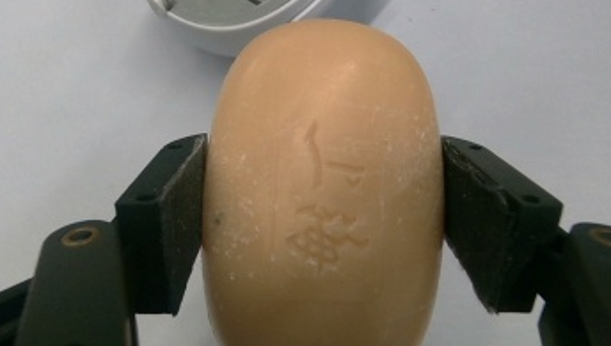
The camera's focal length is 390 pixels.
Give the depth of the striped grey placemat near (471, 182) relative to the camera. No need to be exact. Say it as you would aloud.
No striped grey placemat visible.

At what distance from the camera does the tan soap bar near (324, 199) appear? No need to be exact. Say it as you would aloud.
Eight centimetres.

